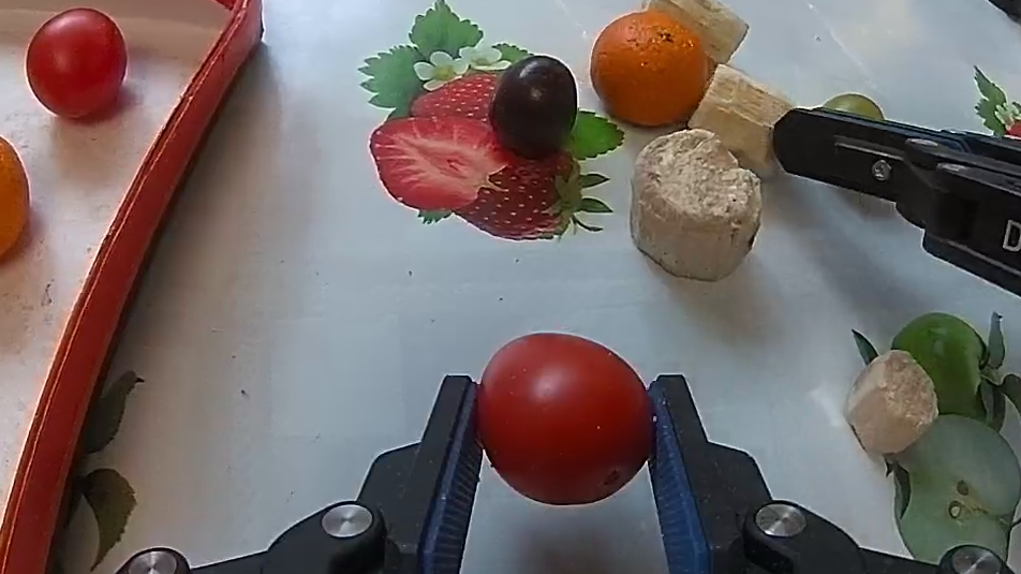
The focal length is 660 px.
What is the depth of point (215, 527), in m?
0.117
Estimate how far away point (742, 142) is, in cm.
18.9
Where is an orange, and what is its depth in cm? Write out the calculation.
Pixel: (650, 70)
Opposite edges: (591, 68), (709, 68)
Size in the image = 709 - 591 = 118 px
True size ≈ 3.7 cm
Depth = focal length * true size / size in the image = 660 * 3.7 / 118 = 20.7 cm
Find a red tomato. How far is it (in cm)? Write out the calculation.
Pixel: (561, 409)
Opposite edges: (476, 418), (652, 418)
Size in the image = 652 - 476 = 176 px
True size ≈ 3.0 cm
Depth = focal length * true size / size in the image = 660 * 3.0 / 176 = 11.2 cm
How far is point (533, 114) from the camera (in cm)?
17.8
